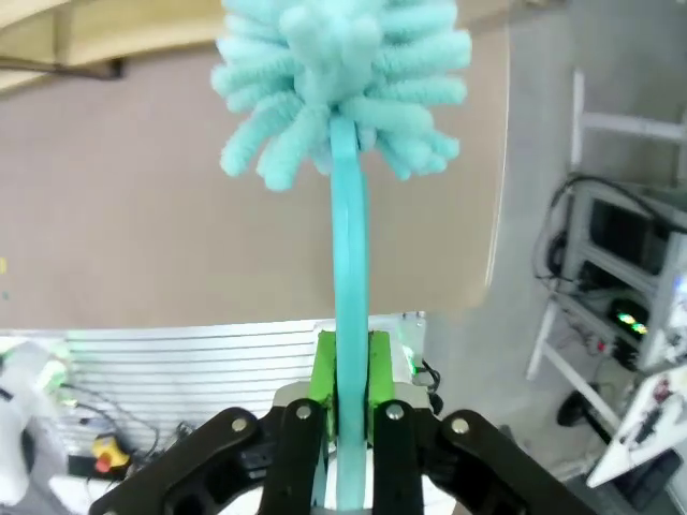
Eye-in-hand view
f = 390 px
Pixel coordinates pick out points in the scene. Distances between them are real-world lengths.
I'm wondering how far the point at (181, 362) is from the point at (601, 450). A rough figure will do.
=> approx. 3.28 m
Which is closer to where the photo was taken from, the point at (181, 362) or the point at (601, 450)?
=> the point at (181, 362)
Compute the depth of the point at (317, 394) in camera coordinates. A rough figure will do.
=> approx. 0.11 m
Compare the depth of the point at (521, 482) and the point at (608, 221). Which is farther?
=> the point at (608, 221)
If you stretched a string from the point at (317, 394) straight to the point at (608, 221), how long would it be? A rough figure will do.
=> approx. 1.80 m
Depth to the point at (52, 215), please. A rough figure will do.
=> approx. 0.49 m
